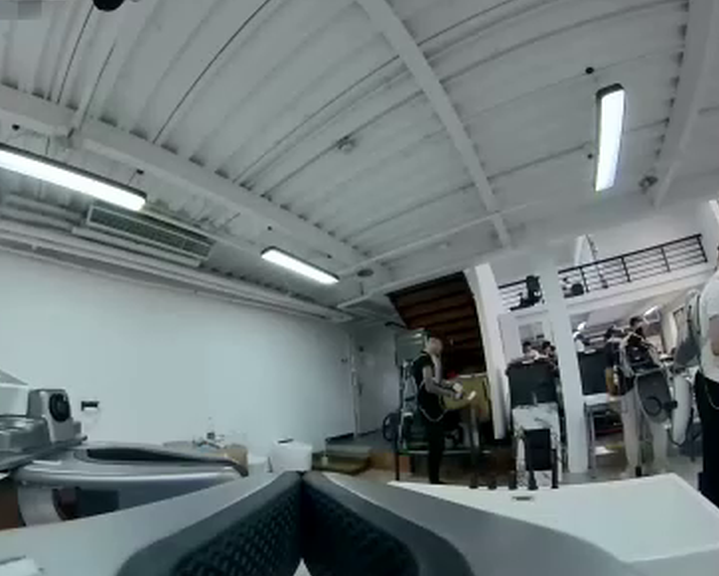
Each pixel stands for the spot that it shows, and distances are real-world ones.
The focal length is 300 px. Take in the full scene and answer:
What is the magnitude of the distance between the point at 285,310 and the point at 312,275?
138.6 cm

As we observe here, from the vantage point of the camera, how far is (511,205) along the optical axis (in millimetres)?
2919

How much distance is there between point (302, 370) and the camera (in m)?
4.47

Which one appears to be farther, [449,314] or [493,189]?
[449,314]

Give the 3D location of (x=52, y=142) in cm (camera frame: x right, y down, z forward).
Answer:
(-201.5, -108.6, 132.3)

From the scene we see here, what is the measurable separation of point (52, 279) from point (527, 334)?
9.82 m

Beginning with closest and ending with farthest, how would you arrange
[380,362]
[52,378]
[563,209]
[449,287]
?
1. [52,378]
2. [563,209]
3. [449,287]
4. [380,362]

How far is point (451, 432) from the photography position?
357.4 cm

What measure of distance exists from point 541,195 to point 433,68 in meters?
1.83

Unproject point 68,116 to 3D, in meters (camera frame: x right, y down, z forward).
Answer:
(-1.674, -1.112, 1.185)

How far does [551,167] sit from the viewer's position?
2.53 m

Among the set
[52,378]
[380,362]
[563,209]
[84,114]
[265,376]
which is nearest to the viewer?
[84,114]

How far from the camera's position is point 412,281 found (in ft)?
13.73

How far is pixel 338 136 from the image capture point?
2037 millimetres

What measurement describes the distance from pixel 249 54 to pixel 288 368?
12.563ft

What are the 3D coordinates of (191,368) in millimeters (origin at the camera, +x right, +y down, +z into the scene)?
(-1895, 905, 2993)

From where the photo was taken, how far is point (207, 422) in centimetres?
294.2

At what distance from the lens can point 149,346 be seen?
8.721ft

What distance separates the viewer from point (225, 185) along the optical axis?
7.181ft

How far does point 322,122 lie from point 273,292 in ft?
7.92

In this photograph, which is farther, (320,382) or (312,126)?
(320,382)

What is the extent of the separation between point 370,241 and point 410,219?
56.1cm
